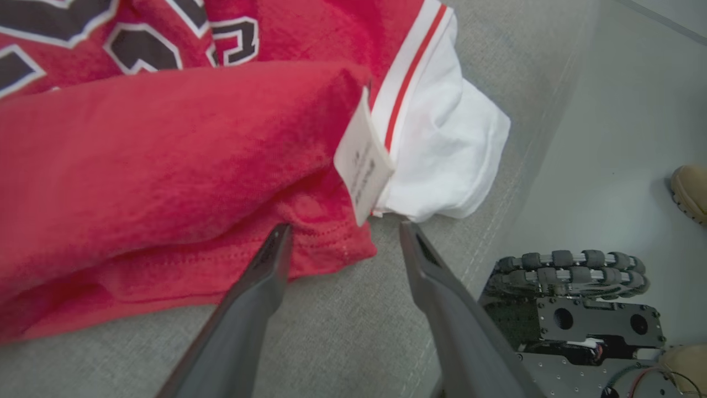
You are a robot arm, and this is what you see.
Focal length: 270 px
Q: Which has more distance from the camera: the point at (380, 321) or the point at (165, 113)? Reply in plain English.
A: The point at (380, 321).
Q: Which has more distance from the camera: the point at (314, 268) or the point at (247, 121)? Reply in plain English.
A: The point at (314, 268).
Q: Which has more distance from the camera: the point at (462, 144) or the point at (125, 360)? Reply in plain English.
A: The point at (462, 144).
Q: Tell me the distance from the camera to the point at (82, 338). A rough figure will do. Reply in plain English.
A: That's 4 inches.
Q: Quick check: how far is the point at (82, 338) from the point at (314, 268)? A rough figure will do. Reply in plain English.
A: Best guess: 4 inches.
